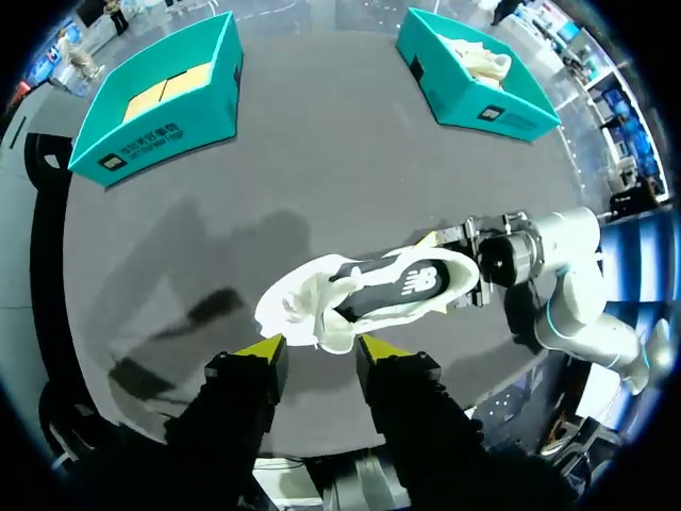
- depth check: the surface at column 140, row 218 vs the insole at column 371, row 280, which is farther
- the surface at column 140, row 218
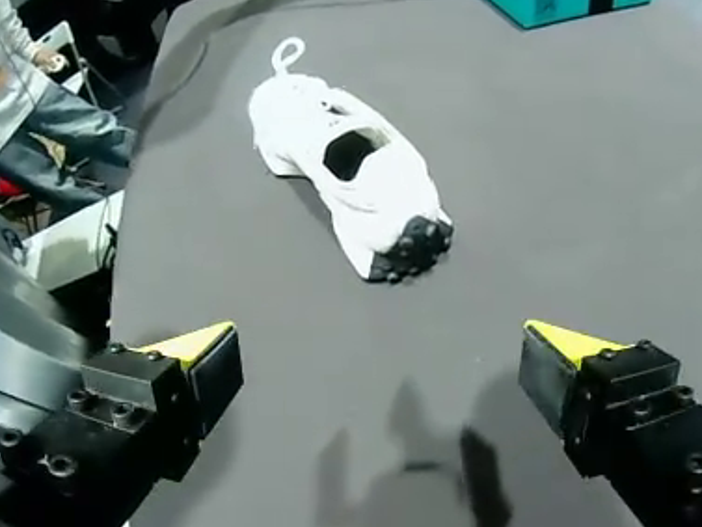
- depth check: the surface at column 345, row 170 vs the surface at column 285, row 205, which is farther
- the surface at column 285, row 205
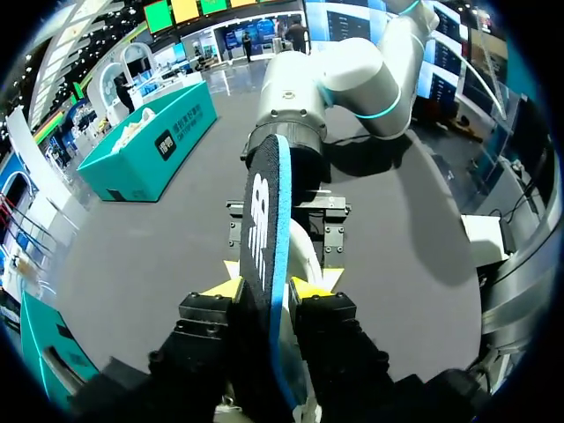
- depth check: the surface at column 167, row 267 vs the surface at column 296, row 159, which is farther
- the surface at column 167, row 267
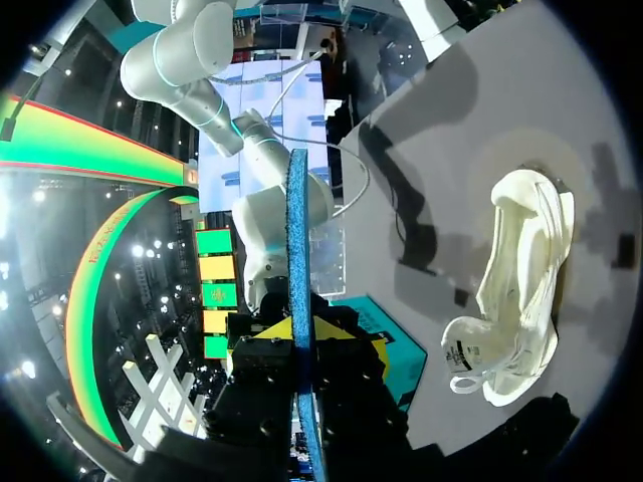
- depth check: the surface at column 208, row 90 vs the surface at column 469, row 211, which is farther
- the surface at column 208, row 90
